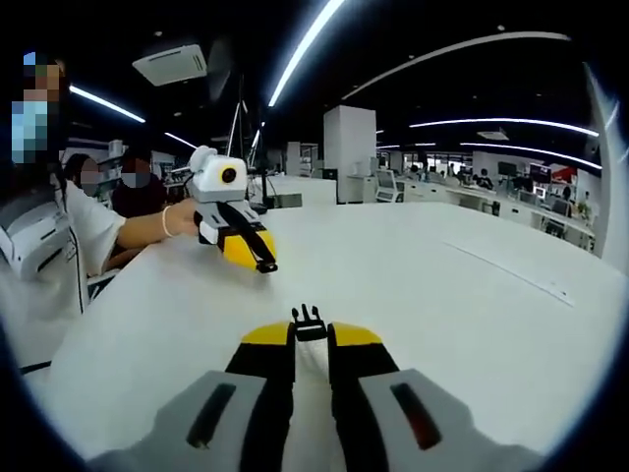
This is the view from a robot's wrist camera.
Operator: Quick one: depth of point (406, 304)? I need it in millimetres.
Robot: About 180 millimetres.
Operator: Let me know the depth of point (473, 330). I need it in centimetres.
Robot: About 12.5 centimetres.
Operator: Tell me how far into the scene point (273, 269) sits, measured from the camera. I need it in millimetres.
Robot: About 216 millimetres.
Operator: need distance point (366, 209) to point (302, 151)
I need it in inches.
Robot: About 210.5 inches.
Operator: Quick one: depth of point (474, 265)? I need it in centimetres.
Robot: About 24.3 centimetres.
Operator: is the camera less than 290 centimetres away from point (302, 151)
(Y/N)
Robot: N.
